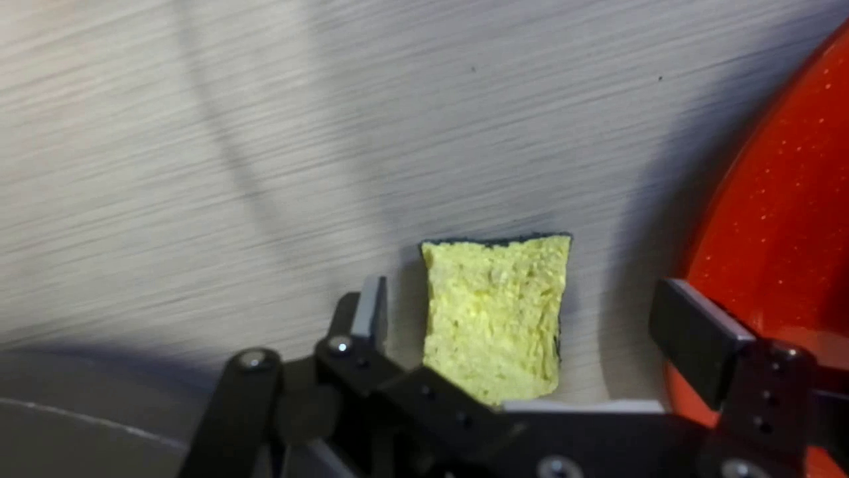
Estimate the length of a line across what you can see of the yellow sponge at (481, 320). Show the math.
Real size ≈ 4.6 cm
Edges: (428, 322), (558, 319)
Size in the image = √((558 - 428)² + (322 - 319)²) = 130 px
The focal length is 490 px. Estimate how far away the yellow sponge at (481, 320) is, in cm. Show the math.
Depth = focal length × real size / size in the image = 490 × 4.6 / 130 = 17.3 cm
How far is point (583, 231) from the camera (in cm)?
18.0
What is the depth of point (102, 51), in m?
0.154
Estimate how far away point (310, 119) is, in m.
0.162
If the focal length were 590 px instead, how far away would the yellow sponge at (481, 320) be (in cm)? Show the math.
Depth = focal length × real size / size in the image = 590 × 4.6 / 130 = 20.9 cm
